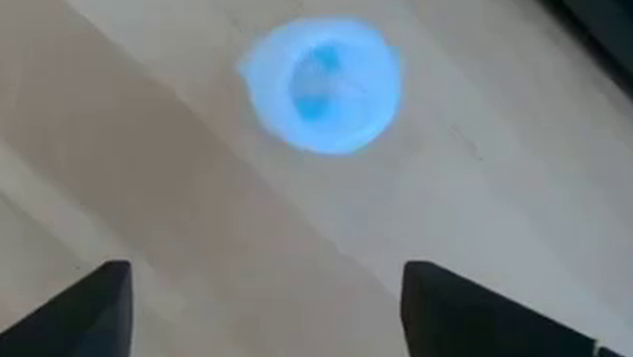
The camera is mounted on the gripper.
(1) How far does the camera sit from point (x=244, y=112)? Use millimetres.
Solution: 207
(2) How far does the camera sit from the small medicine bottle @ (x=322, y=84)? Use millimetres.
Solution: 148
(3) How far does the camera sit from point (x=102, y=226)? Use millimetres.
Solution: 205
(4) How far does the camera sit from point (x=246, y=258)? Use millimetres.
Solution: 216
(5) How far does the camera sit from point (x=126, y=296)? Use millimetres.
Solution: 94
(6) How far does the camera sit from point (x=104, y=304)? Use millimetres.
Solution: 81
